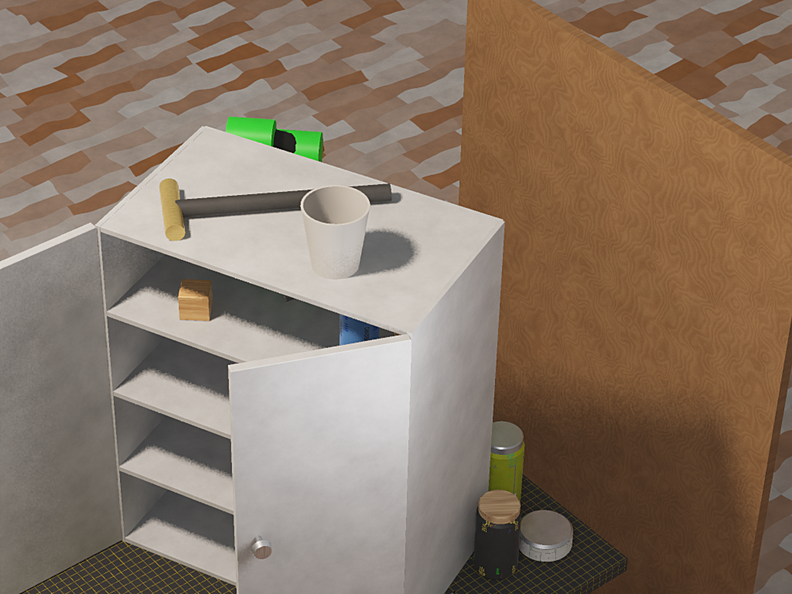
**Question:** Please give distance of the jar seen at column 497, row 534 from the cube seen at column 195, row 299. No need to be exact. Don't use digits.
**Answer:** Fifty-eight centimetres

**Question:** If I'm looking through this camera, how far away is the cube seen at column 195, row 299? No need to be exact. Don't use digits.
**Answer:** Three hundred one centimetres

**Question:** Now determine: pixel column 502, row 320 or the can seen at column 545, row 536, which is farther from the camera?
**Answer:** Pixel column 502, row 320

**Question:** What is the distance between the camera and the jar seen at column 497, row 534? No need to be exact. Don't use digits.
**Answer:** Three hundred twenty-one centimetres

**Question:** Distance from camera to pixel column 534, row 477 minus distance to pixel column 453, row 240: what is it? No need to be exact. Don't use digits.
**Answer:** One hundred four centimetres

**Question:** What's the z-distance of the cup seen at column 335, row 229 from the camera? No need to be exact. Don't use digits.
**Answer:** Two hundred eighty-one centimetres

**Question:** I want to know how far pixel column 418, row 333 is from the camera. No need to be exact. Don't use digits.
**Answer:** Two hundred eighty-one centimetres

